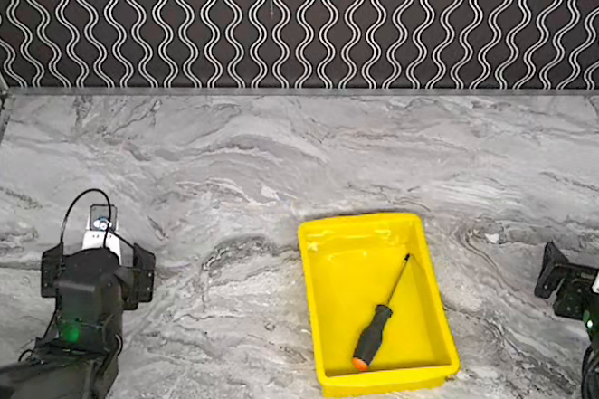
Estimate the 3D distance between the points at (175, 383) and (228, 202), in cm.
30.0
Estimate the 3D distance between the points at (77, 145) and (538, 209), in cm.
77.0
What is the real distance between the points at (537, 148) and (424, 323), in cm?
41.6
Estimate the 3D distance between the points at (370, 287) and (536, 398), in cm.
25.8
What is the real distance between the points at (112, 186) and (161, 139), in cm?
11.9
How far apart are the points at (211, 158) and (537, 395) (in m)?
0.61
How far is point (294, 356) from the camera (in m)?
0.92
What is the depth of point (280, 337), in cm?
93.4
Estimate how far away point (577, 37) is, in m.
1.17
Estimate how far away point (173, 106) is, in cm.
120.9
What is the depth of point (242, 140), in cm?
116.0
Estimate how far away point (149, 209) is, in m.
1.08
